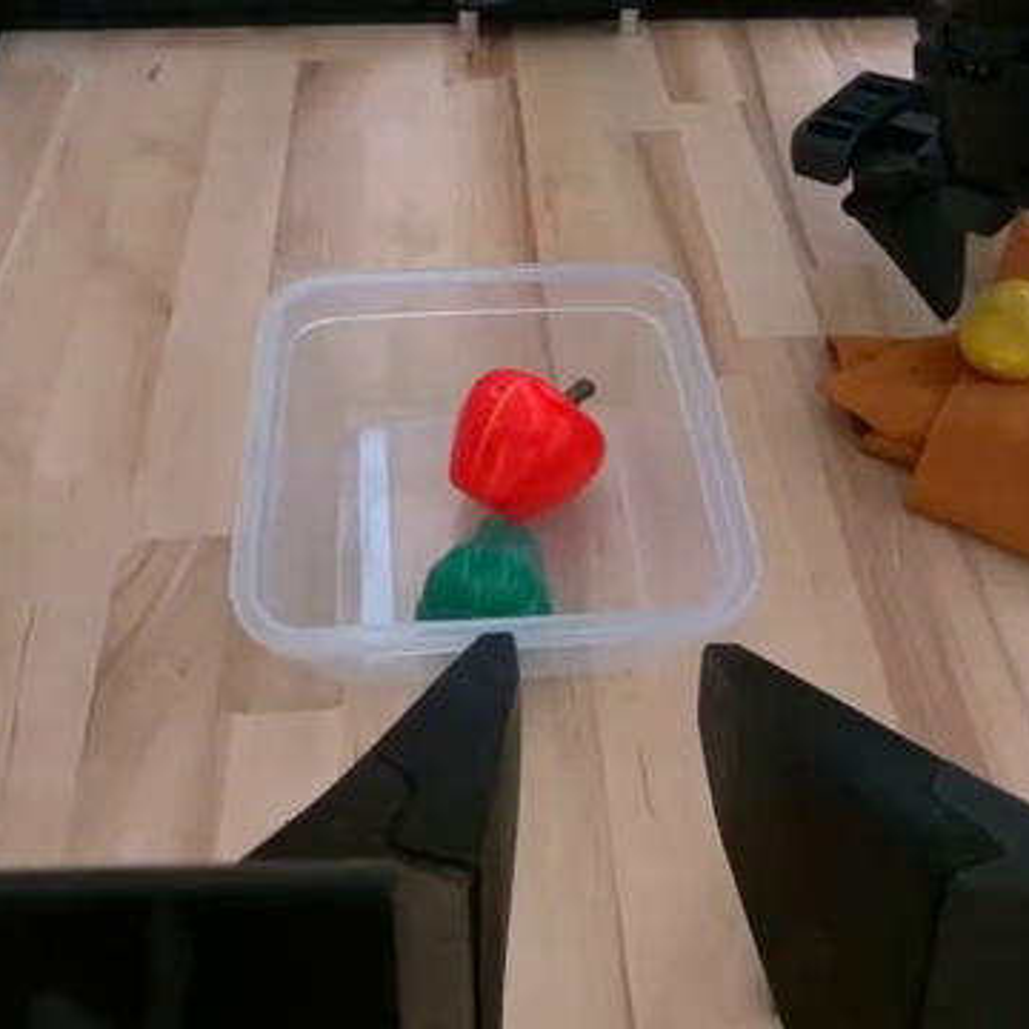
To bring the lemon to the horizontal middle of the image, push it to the left.
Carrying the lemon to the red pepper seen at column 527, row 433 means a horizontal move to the left in the frame.
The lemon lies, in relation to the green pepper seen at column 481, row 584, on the right side of it in the image.
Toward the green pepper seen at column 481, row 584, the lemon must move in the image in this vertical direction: down.
